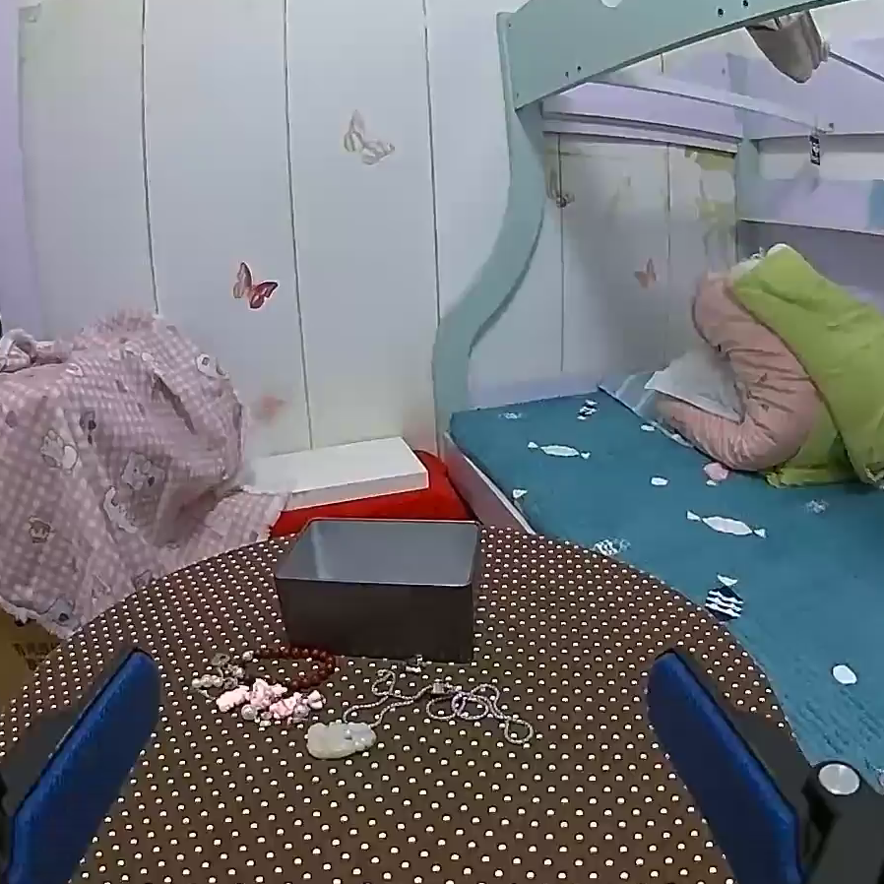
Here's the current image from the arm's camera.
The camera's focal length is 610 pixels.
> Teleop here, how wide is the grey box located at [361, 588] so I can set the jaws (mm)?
I'd put it at 141 mm.
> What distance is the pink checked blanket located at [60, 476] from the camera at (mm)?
886 mm from the camera.
